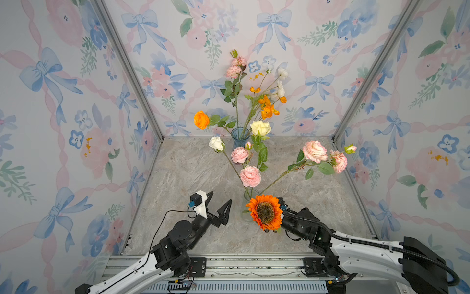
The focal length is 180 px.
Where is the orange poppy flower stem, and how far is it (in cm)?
(268, 109), 83.4 cm
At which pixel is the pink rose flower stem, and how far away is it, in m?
(231, 87), 0.880 m
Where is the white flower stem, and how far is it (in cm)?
(276, 87), 88.5 cm
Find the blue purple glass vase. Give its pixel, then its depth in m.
(240, 135), 0.992 m
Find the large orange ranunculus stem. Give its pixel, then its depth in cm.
(202, 120), 71.9 cm
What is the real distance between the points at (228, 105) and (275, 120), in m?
0.40
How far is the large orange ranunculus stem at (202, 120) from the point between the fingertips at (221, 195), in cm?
30.1
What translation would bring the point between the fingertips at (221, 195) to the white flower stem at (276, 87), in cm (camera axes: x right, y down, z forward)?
25.0, -48.1, 18.6
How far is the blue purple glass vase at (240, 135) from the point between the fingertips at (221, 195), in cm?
40.1
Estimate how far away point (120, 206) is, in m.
0.85
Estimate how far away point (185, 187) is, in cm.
99.6
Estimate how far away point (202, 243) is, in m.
0.82
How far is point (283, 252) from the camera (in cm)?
81.1
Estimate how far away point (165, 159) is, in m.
1.12
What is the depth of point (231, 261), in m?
0.79
